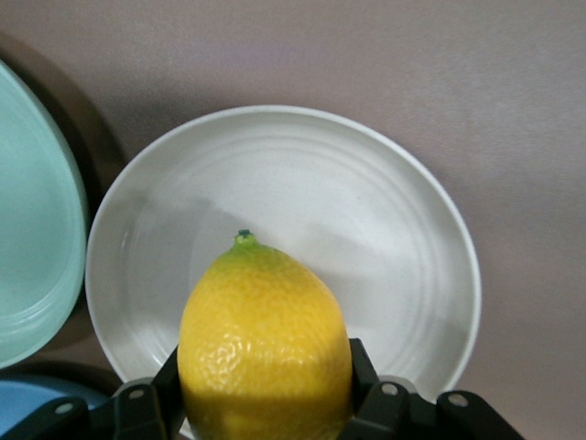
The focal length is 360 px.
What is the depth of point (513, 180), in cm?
18.2
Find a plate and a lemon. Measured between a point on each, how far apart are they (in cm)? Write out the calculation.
Plate: at (366, 210), depth ≈ 18.1 cm
Lemon: at (265, 339), depth ≈ 11.5 cm
Offset across the image ≈ 6.4 cm
Depth offset = 18.1 - 11.5 = 6.6 cm
Total distance = √(offset across the image² + depth offset²) = √(6.4² + 6.6²) = 9.2 cm
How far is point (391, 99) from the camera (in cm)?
17.7
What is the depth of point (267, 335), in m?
0.12
